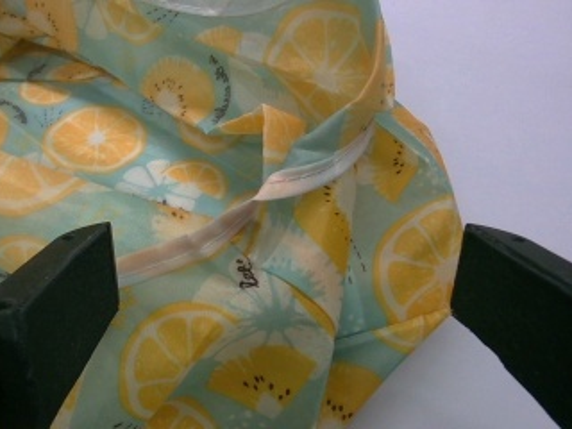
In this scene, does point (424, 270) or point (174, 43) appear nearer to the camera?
point (424, 270)

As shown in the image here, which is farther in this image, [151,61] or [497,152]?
[497,152]

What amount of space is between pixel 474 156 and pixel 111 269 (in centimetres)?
20.5

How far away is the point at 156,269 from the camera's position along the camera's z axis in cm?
9.8

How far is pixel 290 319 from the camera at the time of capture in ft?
0.34

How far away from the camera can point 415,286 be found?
136 millimetres

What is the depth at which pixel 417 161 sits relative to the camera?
14.8cm

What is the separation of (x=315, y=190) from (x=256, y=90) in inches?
2.95

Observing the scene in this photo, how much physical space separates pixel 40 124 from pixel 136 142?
0.06m

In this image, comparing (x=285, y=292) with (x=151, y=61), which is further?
(x=151, y=61)

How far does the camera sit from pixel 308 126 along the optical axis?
0.543 feet

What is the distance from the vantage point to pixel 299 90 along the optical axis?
15.7cm

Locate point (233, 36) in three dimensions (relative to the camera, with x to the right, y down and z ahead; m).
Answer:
(-0.022, -0.073, 0.158)

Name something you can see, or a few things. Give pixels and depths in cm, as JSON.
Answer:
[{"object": "folded cloth", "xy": [167, 179], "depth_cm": 19.0}]

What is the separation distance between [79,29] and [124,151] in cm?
7.0

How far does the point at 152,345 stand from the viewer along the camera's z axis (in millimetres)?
92

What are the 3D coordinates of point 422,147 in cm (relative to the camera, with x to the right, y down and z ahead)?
(5.0, -2.5, 15.0)

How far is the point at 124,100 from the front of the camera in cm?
21.5
